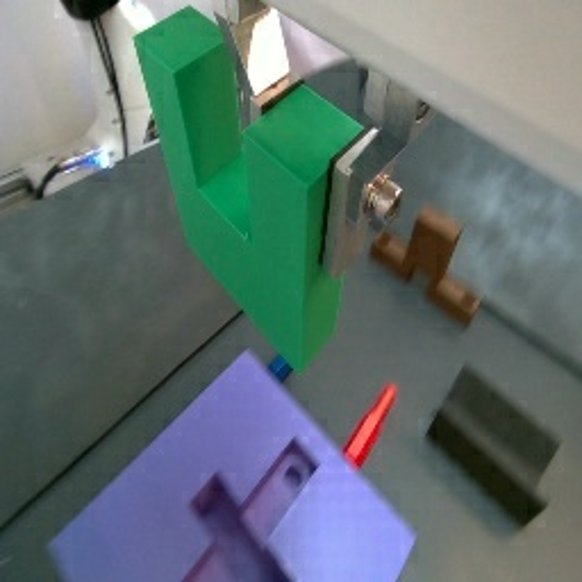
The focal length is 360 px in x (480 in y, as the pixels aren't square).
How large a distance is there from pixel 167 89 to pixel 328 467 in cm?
29.9

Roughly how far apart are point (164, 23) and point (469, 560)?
440mm

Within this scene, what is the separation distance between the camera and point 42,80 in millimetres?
759

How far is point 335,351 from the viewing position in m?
0.506

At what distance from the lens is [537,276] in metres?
0.542

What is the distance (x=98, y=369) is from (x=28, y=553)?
14.4 cm

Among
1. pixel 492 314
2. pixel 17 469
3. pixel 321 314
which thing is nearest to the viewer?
pixel 321 314

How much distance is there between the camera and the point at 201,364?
1.566 ft

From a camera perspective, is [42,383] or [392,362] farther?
[392,362]

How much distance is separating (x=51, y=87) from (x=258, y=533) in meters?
0.830

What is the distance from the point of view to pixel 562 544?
38.2 centimetres

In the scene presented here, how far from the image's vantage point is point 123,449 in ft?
1.336

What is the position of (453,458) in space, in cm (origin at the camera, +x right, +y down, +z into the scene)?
(20.2, 14.7, 42.1)

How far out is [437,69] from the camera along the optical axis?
6.6 cm

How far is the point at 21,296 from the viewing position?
1.206ft

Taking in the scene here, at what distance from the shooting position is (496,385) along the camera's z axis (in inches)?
19.36

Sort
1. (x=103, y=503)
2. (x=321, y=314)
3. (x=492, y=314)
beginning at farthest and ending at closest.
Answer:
(x=492, y=314) > (x=103, y=503) > (x=321, y=314)

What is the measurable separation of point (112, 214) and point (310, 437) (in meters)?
0.299

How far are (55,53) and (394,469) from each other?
890 millimetres

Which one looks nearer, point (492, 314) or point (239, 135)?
point (239, 135)

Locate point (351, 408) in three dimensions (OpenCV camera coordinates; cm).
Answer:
(8.6, 11.0, 45.7)

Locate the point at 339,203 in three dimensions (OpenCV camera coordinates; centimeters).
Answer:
(1.8, -2.2, 11.5)

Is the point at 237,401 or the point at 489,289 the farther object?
the point at 489,289
